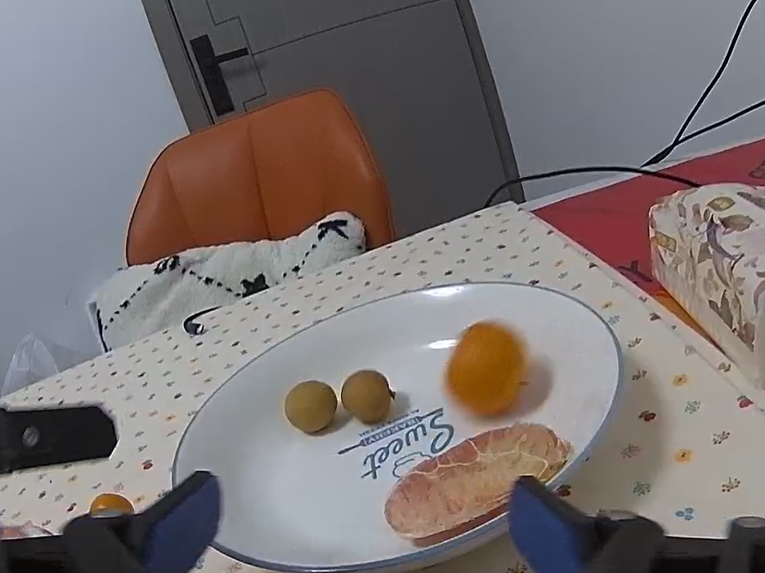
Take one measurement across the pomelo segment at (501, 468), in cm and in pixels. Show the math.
Real size ≈ 7.3 cm
Endpoints: (389, 524), (562, 438)
Apparent size = √((562 − 389)² + (524 − 438)²) = 193 px
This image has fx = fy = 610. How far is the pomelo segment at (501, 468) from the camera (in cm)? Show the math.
Depth = focal length × real size / apparent size = 610 × 7.3 / 193 = 23.1 cm
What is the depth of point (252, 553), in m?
0.22
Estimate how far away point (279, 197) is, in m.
1.00
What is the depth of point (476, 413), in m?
0.29
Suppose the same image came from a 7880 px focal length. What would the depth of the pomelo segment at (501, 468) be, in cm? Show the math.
Depth = focal length × real size / apparent size = 7880 × 7.3 / 193 = 298.1 cm
